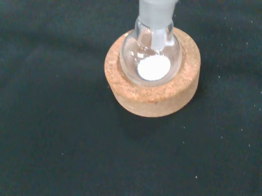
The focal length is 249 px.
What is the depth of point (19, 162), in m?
0.209
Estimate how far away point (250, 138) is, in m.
0.190
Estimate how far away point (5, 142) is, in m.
0.221
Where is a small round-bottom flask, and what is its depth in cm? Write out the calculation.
Pixel: (150, 57)
Endpoints: (123, 43), (179, 43)
Size in pixels = 179 − 123 = 56 px
True size ≈ 4.3 cm
Distance from the camera = focal length × true size ÷ size in pixels = 249 × 4.3 ÷ 56 = 19.1 cm
